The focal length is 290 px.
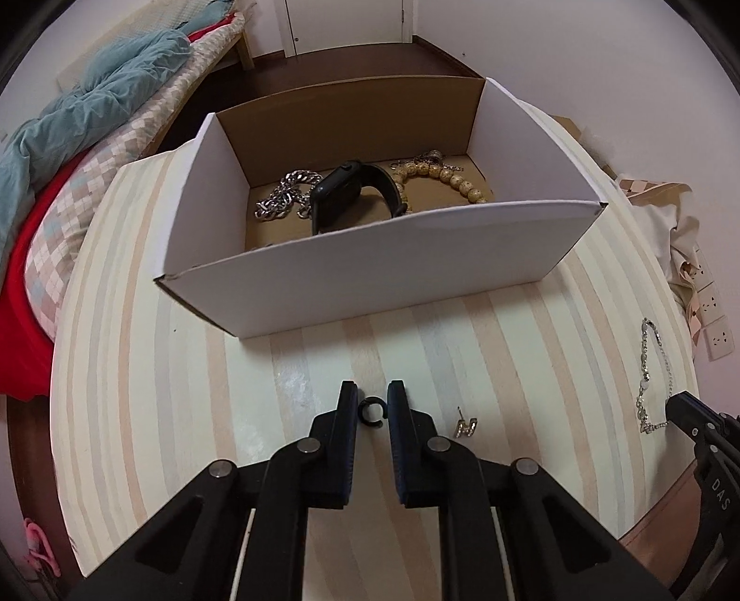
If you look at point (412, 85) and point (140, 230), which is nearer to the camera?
point (412, 85)

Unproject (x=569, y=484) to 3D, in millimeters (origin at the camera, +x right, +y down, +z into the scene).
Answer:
(107, 96, 101)

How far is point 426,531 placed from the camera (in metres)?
0.100

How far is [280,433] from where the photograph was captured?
0.122m

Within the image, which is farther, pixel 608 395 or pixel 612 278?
pixel 612 278

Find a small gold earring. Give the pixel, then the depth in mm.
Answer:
(466, 426), 120 mm

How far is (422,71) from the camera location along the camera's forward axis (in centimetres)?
122.0

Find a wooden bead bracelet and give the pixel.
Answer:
[443, 175]

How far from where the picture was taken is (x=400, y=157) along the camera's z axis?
0.192 m

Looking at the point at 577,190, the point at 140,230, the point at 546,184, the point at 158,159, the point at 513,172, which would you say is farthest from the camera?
the point at 158,159

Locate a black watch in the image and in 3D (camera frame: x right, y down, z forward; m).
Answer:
(340, 196), at (-0.017, -0.058, 0.154)

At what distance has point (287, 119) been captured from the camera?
146 millimetres

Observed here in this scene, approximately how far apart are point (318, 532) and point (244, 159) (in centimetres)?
22.1

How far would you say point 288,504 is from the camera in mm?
54

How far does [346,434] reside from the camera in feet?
0.283

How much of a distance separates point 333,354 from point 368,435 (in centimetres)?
4.2

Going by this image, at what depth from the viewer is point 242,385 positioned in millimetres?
132

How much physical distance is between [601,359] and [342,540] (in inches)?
6.82

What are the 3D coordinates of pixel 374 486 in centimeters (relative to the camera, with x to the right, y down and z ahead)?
(0.2, 8.4, 11.1)

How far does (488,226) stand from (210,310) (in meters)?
0.111

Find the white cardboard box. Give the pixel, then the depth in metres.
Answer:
[368, 266], 0.101 metres

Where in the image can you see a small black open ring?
(371,412)

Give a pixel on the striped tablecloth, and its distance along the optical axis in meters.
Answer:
[134, 370], 0.135 meters
